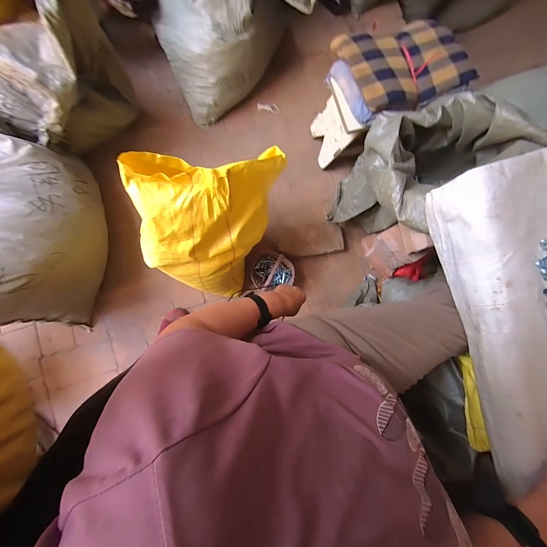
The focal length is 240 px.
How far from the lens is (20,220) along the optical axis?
23.07 inches

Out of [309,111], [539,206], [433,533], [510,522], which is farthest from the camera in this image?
[309,111]

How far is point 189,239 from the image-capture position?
0.500 meters

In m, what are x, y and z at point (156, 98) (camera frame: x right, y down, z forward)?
(-0.431, -0.644, 0.888)

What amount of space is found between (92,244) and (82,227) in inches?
2.39

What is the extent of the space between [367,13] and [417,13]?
0.705 feet

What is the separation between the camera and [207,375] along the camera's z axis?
0.723ft

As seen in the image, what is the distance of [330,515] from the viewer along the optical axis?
6.65 inches

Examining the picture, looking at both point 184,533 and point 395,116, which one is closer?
point 184,533

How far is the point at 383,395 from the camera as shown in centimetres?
31.4

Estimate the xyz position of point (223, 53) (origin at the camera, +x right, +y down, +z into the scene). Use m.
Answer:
(-0.147, -0.653, 0.716)

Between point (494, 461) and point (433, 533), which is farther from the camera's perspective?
point (494, 461)

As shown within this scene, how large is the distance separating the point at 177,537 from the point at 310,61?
49.53 inches

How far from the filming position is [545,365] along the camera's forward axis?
1.358ft

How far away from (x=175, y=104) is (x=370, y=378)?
1079 millimetres

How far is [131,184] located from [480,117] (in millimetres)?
748

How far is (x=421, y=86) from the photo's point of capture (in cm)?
65.0

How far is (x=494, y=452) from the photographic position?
0.452 meters

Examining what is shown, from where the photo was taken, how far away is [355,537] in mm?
168

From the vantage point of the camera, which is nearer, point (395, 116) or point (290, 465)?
point (290, 465)

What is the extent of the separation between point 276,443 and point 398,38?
97.1cm

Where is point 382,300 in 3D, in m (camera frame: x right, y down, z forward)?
(0.381, 0.095, 0.848)

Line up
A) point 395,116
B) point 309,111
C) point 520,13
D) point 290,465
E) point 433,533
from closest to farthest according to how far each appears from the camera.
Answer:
point 290,465, point 433,533, point 395,116, point 309,111, point 520,13
